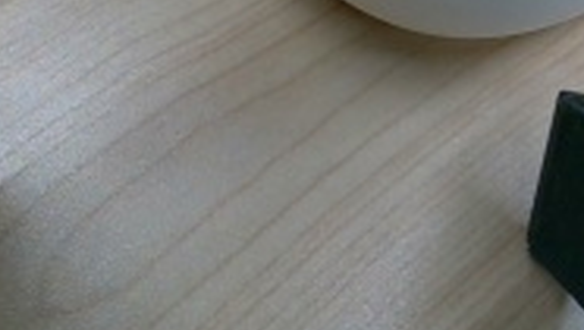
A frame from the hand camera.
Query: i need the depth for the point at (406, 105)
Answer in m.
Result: It's roughly 0.145 metres from the lens.
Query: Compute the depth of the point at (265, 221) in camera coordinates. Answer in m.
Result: Looks like 0.132 metres.
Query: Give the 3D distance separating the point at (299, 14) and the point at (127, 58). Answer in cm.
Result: roughly 3.8 centimetres
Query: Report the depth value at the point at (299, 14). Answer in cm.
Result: About 14.6 centimetres.
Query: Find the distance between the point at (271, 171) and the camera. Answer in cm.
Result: Maybe 13.5 centimetres.
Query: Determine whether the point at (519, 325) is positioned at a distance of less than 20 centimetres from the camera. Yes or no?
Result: Yes
